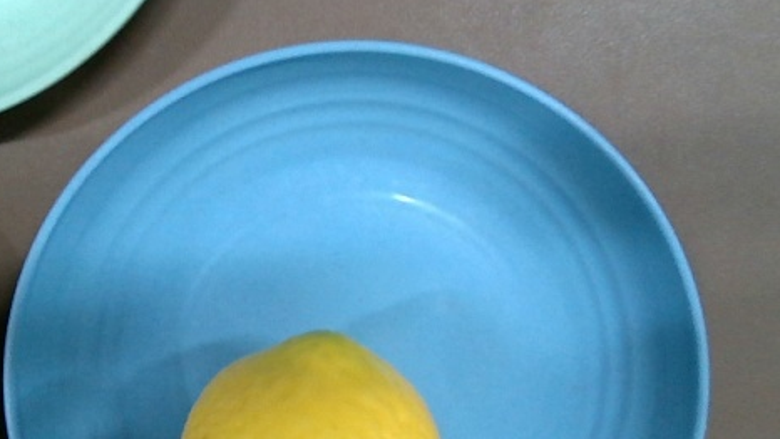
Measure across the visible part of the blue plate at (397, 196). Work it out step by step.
Real size ≈ 19.1 cm
Edges: (19, 286), (701, 318)
Size in pixels = √((701 − 19)² + (318 − 286)²) = 683 px
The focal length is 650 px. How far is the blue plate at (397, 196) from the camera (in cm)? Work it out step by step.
Depth = focal length × real size ÷ size in pixels = 650 × 19.1 ÷ 683 = 18.2 cm
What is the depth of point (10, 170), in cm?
20.5
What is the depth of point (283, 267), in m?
0.201
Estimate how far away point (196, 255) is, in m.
0.198
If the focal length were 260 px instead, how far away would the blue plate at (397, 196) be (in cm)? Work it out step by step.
Depth = focal length × real size ÷ size in pixels = 260 × 19.1 ÷ 683 = 7.3 cm
